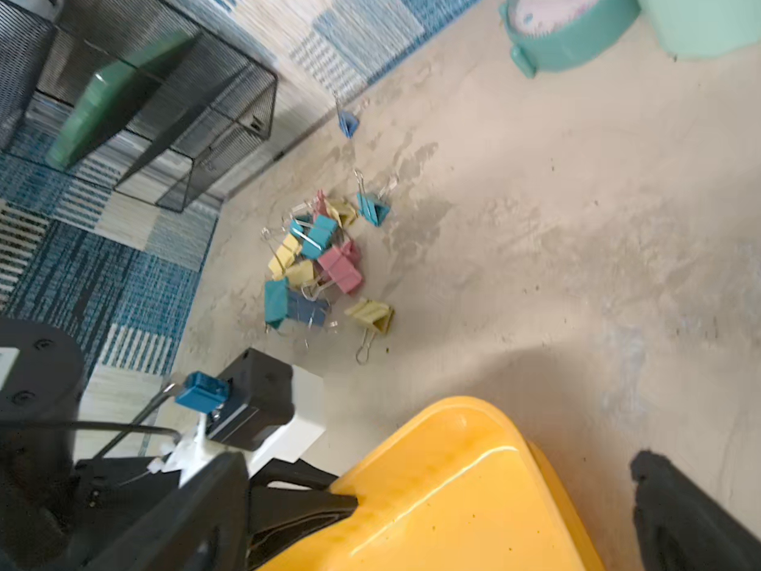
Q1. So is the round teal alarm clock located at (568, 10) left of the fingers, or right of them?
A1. right

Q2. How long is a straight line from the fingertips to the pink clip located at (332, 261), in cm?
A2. 39.3 centimeters

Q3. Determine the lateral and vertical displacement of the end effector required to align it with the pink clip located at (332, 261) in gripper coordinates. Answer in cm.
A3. left 12.3 centimeters, down 13.5 centimeters

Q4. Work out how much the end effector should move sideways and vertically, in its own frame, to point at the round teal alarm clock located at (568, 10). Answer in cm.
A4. right 10.8 centimeters, up 9.9 centimeters

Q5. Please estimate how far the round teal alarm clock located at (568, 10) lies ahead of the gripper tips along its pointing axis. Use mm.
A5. 335 millimeters

